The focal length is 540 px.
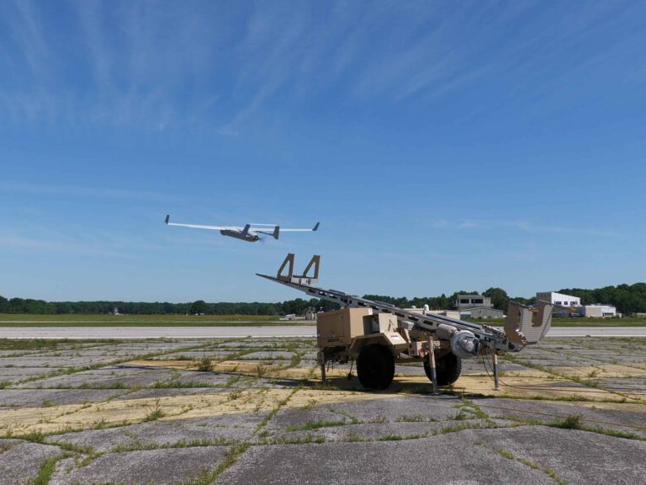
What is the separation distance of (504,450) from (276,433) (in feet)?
11.8

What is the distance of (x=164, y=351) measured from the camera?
27.3 meters

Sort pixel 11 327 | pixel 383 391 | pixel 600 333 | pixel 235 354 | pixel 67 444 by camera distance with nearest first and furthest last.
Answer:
1. pixel 67 444
2. pixel 383 391
3. pixel 235 354
4. pixel 600 333
5. pixel 11 327

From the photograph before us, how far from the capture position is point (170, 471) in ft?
22.4

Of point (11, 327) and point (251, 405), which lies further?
point (11, 327)

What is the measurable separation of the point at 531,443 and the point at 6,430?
28.6 feet

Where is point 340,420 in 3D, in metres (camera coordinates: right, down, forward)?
(0.31, 3.26, 9.81)

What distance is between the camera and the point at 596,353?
2689 cm

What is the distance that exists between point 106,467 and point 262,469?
208 cm

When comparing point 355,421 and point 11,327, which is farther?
point 11,327

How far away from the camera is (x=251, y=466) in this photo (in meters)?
6.99

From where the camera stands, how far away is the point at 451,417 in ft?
32.9

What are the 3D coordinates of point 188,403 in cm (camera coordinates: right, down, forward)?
(-300, 361, 1198)

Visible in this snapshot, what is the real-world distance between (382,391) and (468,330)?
271 cm

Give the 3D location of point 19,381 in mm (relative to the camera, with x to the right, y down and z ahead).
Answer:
(-9358, 4284, 16471)

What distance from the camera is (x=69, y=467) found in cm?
704

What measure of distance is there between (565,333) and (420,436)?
4508cm

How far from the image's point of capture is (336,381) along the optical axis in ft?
52.8

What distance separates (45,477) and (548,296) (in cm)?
1040

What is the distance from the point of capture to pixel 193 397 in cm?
1287

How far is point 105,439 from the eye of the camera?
850 cm

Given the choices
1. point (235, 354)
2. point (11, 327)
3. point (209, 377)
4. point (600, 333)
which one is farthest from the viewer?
point (11, 327)

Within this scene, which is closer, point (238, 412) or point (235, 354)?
point (238, 412)
